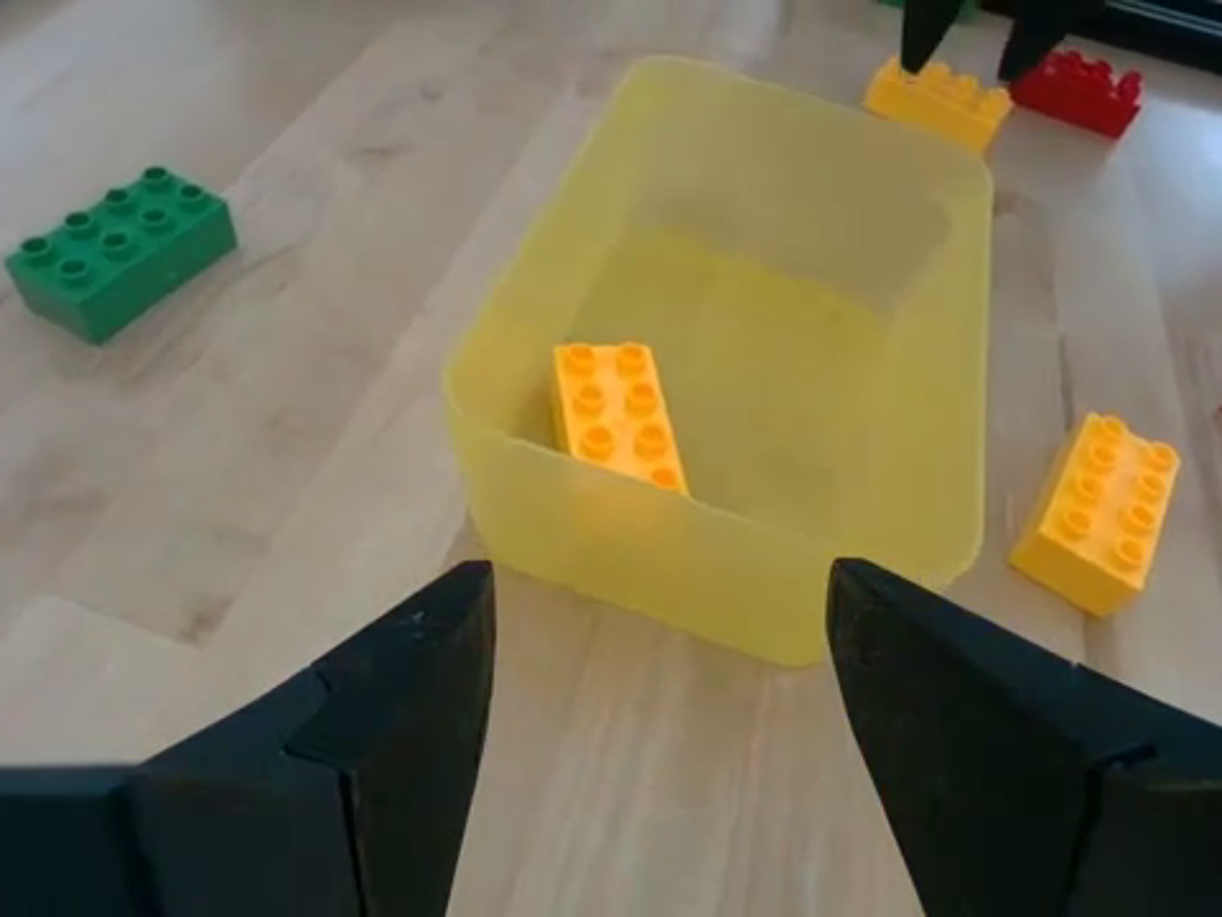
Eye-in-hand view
In the photo, the red block at (1070,90) appears, relative to the green block at (131,245), more to the right.
Vertical direction of the yellow bin at (759,238) from the red block at (1070,90) in the frame: down
the depth move for the small yellow block at (1088,546) to reach the red block at (1070,90), relative to the camera, is farther
